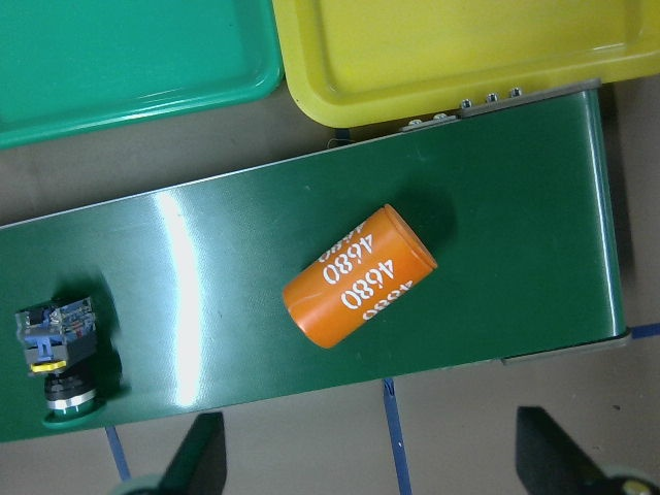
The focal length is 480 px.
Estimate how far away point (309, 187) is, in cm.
29.1
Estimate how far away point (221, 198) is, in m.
0.297
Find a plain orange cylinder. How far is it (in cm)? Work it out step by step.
Location: (376, 263)
Edge pixels: (298, 326), (414, 233)
Apparent size = √((414 - 298)² + (326 - 233)²) = 149 px
Actual size ≈ 8.2 cm
Depth = focal length × actual size / apparent size = 480 × 8.2 / 149 = 26.4 cm
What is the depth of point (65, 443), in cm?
42.6
